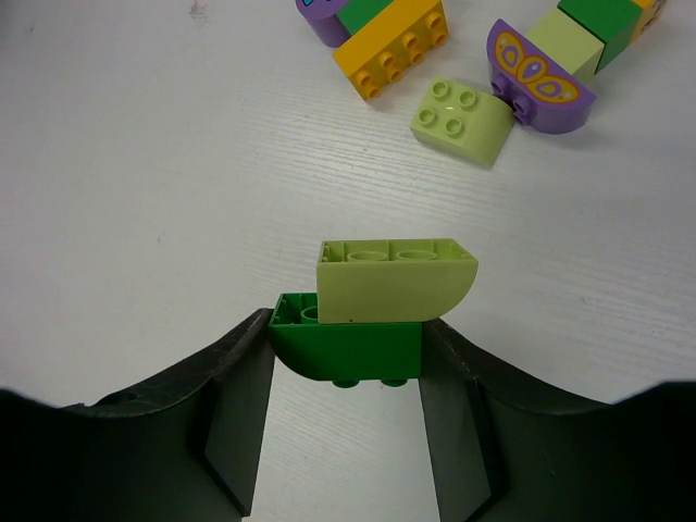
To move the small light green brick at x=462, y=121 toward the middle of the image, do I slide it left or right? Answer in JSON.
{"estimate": "left"}

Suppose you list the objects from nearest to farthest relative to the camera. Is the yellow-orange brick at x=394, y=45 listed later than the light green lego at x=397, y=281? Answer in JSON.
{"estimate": "yes"}

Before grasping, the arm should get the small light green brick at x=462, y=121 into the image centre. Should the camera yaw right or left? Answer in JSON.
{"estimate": "right"}

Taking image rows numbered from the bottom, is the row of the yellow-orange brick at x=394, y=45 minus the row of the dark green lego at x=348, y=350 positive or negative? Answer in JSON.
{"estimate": "positive"}

